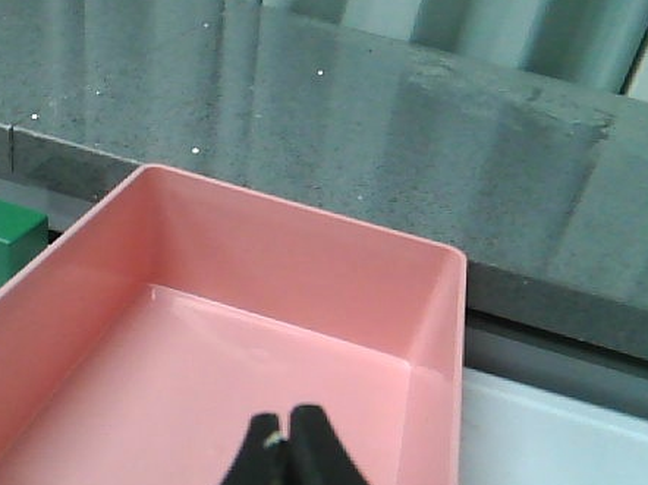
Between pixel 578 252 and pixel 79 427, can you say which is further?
pixel 578 252

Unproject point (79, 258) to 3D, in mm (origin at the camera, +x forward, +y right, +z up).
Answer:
(429, -147, -10)

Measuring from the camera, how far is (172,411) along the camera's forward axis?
44.4cm

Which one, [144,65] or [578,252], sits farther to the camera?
[144,65]

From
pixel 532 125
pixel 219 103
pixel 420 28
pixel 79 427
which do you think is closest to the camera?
pixel 79 427

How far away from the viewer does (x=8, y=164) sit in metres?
0.545

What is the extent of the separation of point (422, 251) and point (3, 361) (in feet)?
0.912

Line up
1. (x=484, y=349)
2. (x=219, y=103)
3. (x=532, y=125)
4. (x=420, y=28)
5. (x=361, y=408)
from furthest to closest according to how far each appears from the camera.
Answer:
(x=420, y=28), (x=532, y=125), (x=219, y=103), (x=484, y=349), (x=361, y=408)

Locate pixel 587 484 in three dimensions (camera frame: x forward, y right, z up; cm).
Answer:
(48.3, 17.2, -15.9)

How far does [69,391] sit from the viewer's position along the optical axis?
436mm

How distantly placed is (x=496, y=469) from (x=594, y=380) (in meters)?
0.128

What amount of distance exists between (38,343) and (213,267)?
6.46 inches

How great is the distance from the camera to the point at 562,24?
1.042 meters

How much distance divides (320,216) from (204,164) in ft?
0.359

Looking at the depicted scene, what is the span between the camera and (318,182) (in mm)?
573

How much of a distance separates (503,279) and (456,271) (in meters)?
0.046

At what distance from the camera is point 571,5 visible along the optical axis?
1.030m

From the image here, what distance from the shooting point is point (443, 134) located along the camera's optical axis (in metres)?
0.749

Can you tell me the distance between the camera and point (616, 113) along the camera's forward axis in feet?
3.181

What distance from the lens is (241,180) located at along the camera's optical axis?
21.36 inches

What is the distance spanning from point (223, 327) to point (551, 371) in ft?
0.820

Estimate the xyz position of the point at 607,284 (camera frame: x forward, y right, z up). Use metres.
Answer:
(0.529, 0.201, -0.031)

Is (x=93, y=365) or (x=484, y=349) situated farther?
(x=484, y=349)
